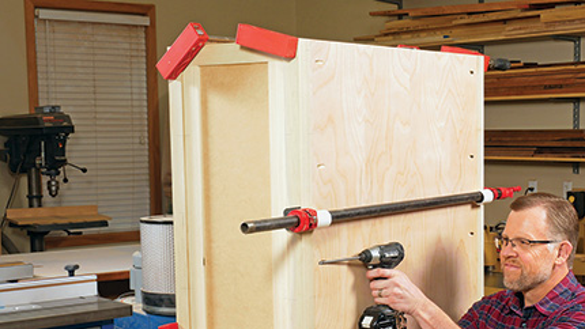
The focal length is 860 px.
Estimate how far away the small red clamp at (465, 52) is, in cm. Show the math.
Edges: (442, 45), (488, 67)
Physical span ≈ 13.6 cm
Span in pixels = sqrt((488 - 442)^2 + (67 - 45)^2) = 51 px
Depth = focal length * physical span / span in pixels = 860 * 13.6 / 51 = 229.3 cm
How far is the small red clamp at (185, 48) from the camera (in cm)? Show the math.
Edges: (202, 27), (161, 76)
Physical span ≈ 13.2 cm
Span in pixels = sqrt((202 - 161)^2 + (76 - 27)^2) = 64 px
Depth = focal length * physical span / span in pixels = 860 * 13.2 / 64 = 177.4 cm
